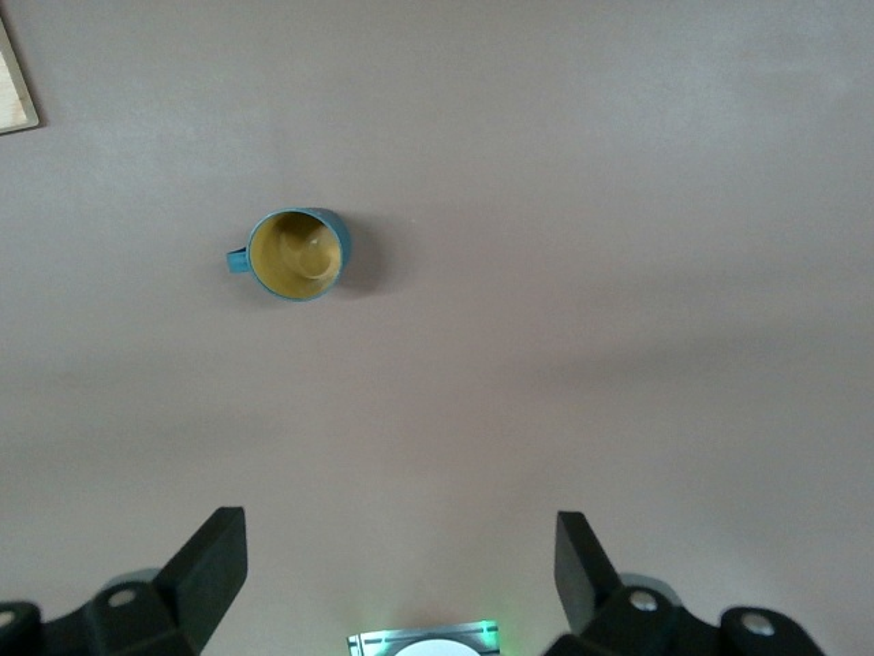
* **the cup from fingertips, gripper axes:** left: 0.14 meters, up: 0.09 meters and forward: 0.40 meters
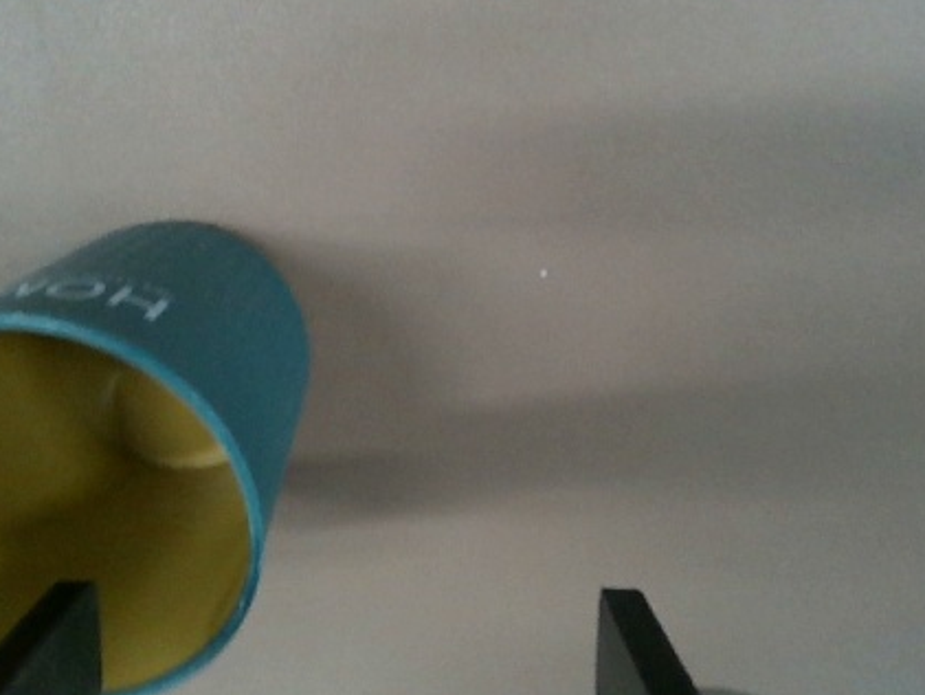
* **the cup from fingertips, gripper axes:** left: 0.08 meters, up: 0.01 meters and forward: 0.09 meters
